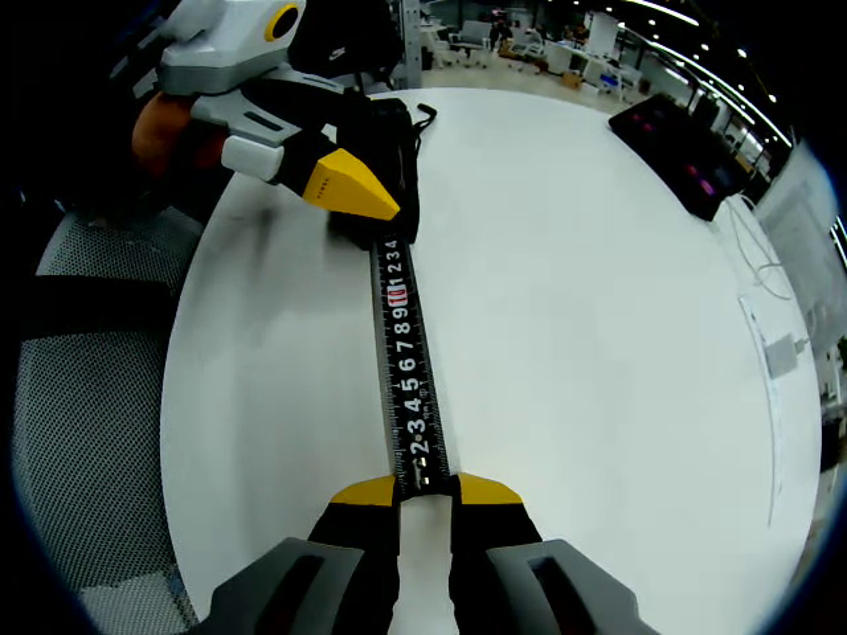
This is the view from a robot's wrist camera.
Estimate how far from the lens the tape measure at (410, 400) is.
4.7 in
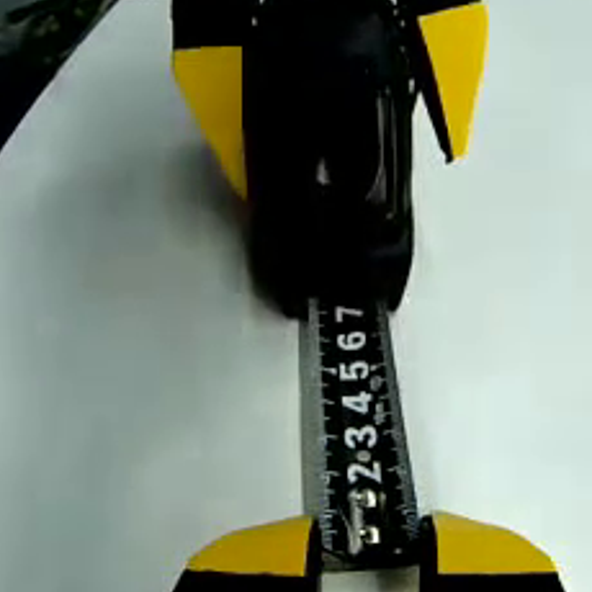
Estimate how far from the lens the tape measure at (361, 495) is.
4.8 in
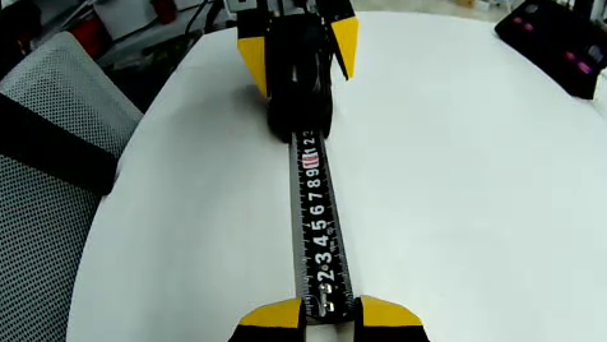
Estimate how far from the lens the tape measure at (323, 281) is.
4.9 in
